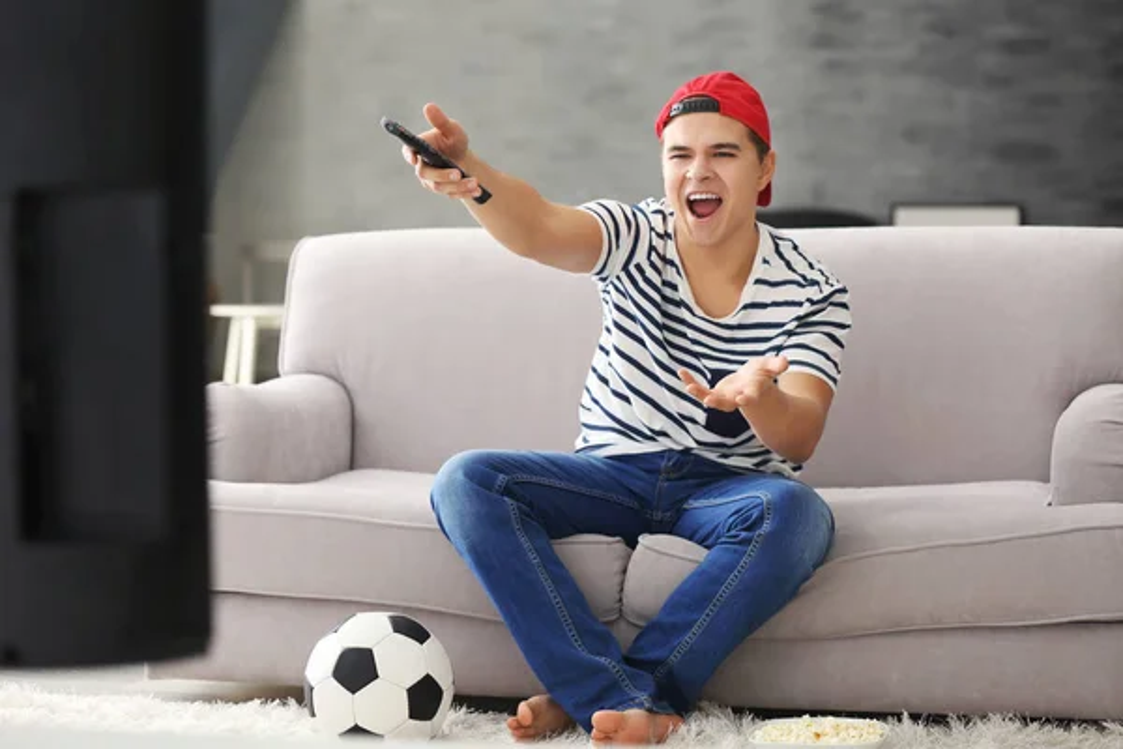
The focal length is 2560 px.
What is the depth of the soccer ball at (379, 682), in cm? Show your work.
Opposite edges: (303, 675), (453, 675)
Real size ≈ 22.5 cm
Size in pixels = 453 − 303 = 150 px
Distance from the camera = focal length × real size / size in pixels = 2560 × 22.5 / 150 = 384.0 cm
